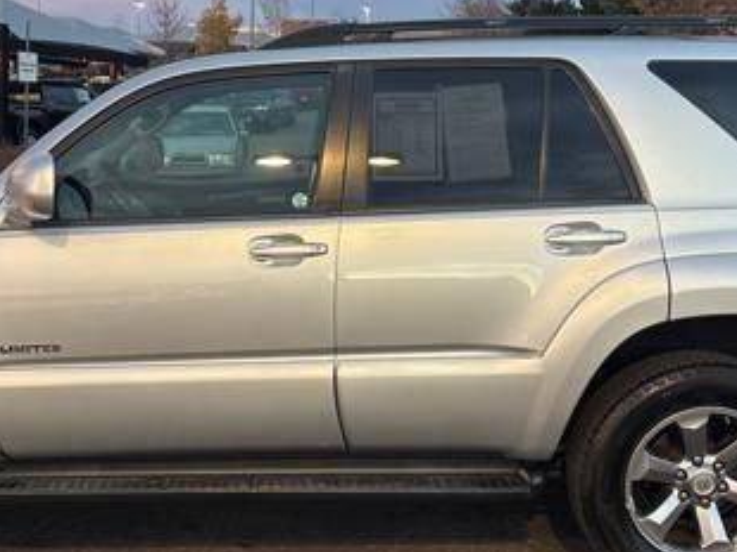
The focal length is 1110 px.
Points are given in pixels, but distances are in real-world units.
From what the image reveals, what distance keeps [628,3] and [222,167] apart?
32.0 m

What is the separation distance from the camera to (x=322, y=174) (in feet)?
11.9

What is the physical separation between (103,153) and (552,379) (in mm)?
1659

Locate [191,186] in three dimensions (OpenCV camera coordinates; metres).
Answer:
(-0.59, -0.30, 3.69)

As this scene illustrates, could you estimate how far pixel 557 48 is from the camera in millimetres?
3872

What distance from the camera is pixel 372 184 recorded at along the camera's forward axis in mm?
3645

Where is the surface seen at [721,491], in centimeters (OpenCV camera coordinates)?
(116, 71, 374)

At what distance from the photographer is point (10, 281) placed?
3497 mm

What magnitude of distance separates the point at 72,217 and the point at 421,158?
3.81 feet

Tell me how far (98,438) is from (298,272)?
86 centimetres

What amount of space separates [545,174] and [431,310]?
0.60 meters

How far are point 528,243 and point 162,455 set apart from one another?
1.38 metres

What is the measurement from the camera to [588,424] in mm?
3708

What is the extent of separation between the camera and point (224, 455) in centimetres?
367

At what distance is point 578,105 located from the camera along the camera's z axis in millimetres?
3776

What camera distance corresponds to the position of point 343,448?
369cm

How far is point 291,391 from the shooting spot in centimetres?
357

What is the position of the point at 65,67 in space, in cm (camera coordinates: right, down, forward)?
(-1599, -1096, 5814)
